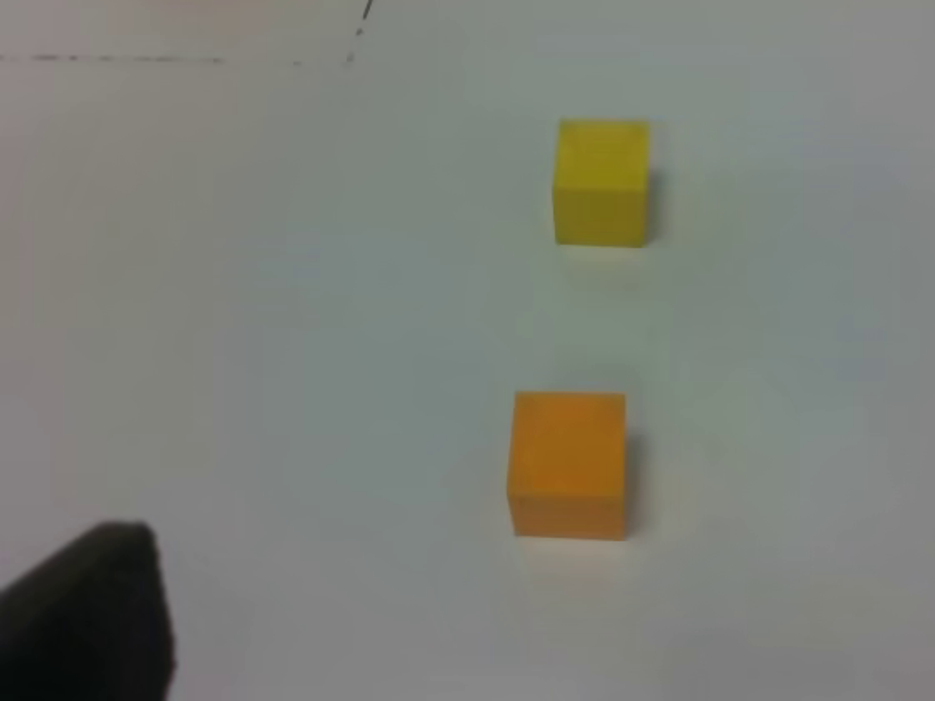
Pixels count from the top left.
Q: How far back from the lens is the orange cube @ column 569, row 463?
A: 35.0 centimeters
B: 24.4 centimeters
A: A
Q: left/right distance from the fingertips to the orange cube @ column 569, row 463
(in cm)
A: Right: 1.0 centimeters
